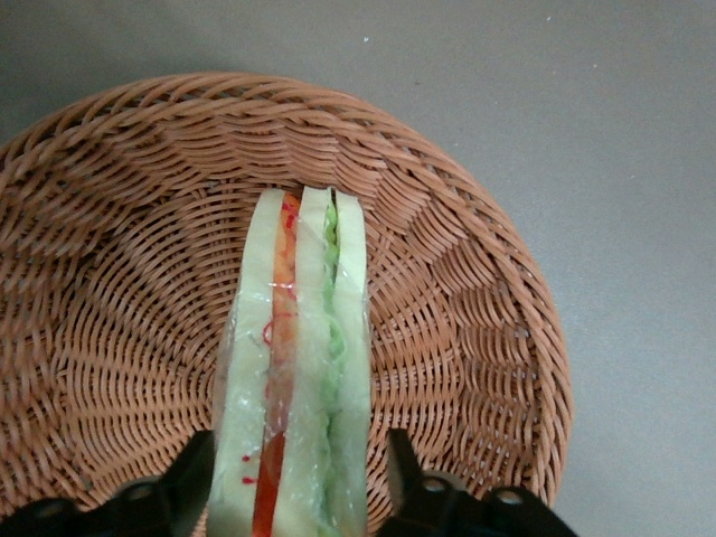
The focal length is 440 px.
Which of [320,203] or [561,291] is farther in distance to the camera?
[561,291]

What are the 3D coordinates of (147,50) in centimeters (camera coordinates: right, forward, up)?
(-10.7, 21.5, 11.1)

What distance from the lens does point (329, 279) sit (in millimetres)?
169

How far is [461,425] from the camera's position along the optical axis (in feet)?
0.772

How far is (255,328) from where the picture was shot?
5.96 inches

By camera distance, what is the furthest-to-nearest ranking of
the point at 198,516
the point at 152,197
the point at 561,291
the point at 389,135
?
1. the point at 561,291
2. the point at 152,197
3. the point at 389,135
4. the point at 198,516

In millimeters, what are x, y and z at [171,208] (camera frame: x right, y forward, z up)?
(-94, 214, 32)

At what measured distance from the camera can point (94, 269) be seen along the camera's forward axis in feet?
0.713

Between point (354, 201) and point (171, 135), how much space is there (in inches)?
3.26

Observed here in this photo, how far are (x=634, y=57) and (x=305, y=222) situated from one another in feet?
0.620

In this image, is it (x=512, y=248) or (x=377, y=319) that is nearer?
(x=512, y=248)

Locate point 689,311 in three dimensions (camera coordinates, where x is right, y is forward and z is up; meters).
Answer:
(0.183, 0.239, -0.021)

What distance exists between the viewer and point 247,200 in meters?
0.214

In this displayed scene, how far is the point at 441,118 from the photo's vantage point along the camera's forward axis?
0.730ft

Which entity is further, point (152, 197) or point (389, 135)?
point (152, 197)

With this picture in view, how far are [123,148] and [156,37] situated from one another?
0.073 meters

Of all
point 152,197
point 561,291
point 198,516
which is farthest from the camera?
point 561,291

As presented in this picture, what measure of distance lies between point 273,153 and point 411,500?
0.152 metres

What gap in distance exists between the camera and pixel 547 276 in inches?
9.26

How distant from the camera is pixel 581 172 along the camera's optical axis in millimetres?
228

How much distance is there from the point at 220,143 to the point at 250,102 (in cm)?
3.0

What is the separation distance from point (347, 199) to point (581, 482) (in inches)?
8.43

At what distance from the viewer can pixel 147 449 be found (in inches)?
9.06
